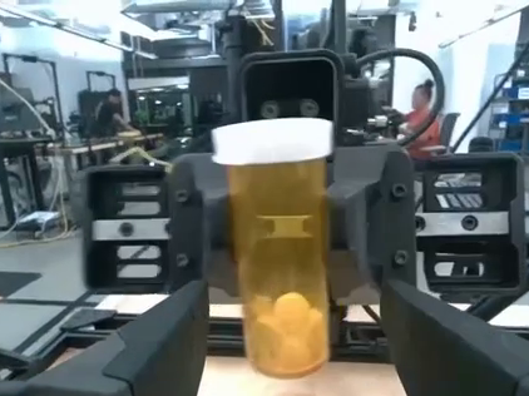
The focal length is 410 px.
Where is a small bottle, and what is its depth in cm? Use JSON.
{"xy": [272, 151], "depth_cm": 8.3}
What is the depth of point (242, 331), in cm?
57.3
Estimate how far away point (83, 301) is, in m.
2.61
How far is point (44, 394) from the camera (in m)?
0.04
